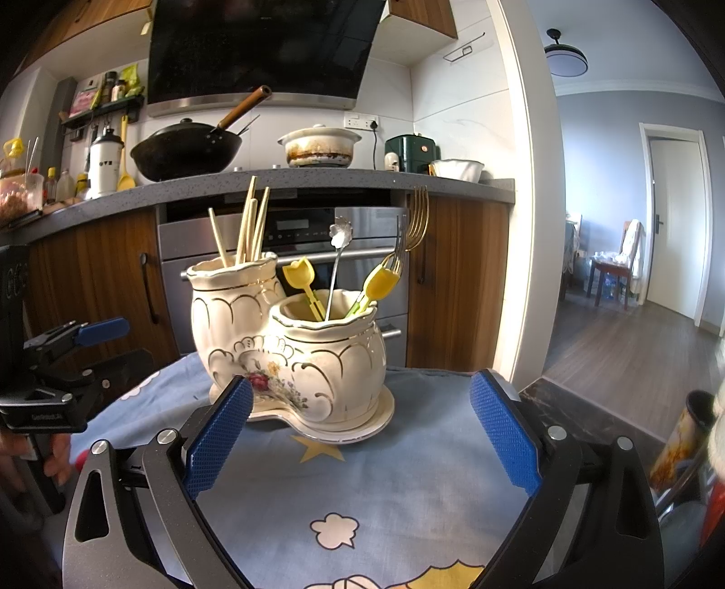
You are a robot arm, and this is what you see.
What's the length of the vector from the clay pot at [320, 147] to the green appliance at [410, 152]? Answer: Roughly 45.8 cm.
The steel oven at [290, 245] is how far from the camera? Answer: Roughly 57.5 cm.
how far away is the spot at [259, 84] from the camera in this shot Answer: Roughly 79.5 cm.
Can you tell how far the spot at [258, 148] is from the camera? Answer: Roughly 95.4 cm.
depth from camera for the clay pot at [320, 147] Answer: Roughly 72.9 cm.
